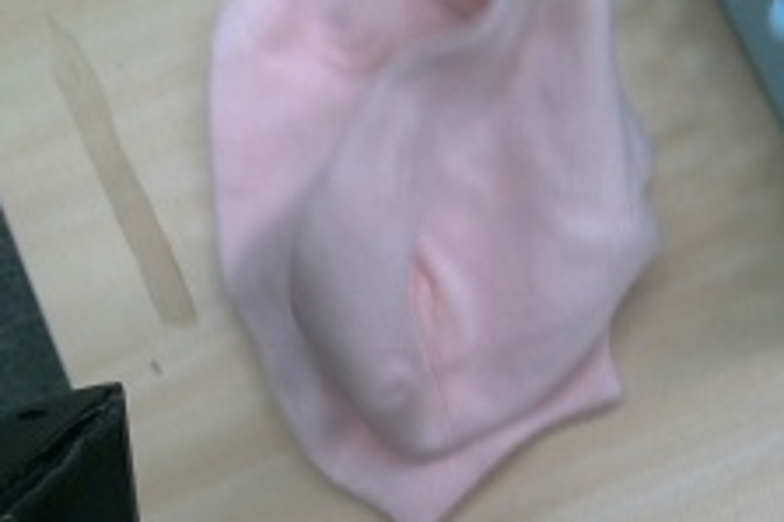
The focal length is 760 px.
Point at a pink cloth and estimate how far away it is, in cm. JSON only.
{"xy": [446, 236], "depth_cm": 19.7}
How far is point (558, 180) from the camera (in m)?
0.198
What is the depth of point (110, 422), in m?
0.085
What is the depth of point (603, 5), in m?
0.200
